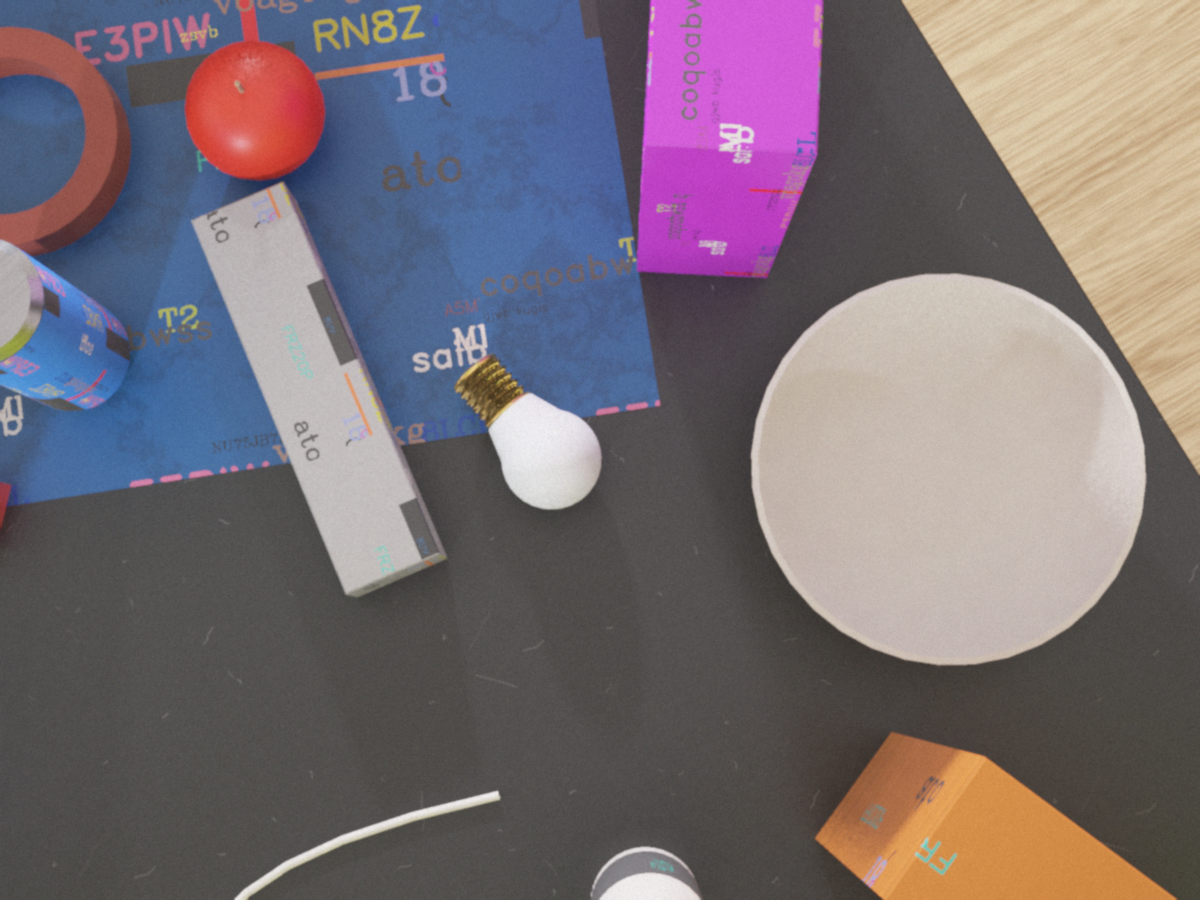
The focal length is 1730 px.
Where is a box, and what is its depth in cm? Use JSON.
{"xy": [319, 390], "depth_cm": 78.1}
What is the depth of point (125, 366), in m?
0.809
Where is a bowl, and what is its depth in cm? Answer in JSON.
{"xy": [948, 469], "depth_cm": 80.7}
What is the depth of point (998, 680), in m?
0.799
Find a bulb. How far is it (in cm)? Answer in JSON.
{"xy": [532, 437], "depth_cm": 77.1}
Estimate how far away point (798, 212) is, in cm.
82.6
